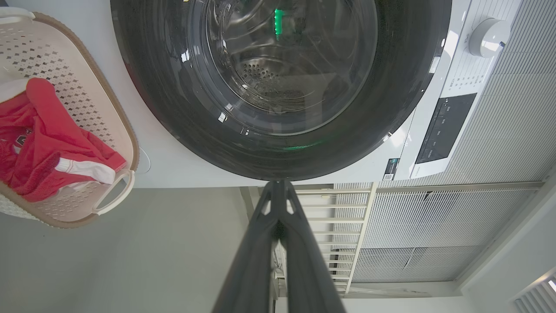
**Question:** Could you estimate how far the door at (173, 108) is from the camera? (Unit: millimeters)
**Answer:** 393 millimeters.

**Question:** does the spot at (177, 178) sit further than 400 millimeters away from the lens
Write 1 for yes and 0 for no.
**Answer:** 1

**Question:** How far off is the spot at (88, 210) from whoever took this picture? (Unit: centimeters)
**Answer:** 38.7 centimeters.

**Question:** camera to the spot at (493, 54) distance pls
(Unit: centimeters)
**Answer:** 33.7 centimeters.

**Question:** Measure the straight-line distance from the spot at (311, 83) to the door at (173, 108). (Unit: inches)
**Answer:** 10.6 inches.

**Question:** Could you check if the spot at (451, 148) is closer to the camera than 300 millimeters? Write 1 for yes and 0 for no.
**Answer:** 0

